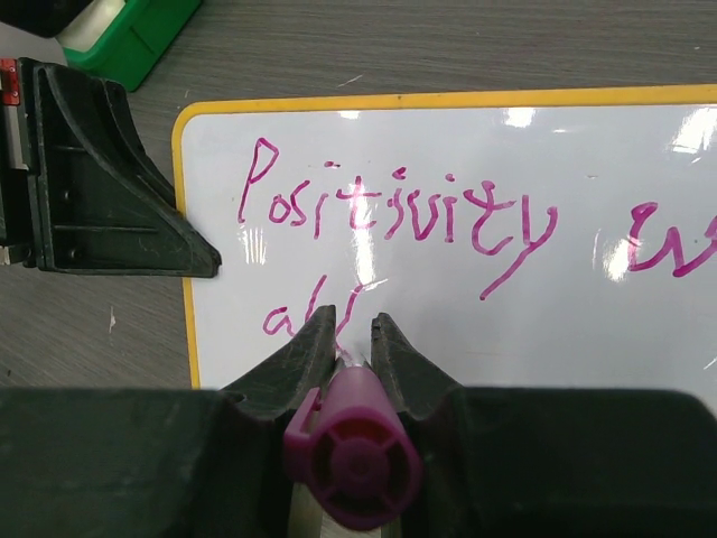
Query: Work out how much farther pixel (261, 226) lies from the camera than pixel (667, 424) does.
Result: About 18.4 cm.
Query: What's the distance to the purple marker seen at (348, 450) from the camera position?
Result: About 5.6 cm.
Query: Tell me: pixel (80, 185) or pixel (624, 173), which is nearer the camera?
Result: Pixel (624, 173).
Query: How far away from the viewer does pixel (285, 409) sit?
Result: About 6.8 cm.
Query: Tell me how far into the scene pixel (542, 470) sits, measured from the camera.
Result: About 3.0 cm.
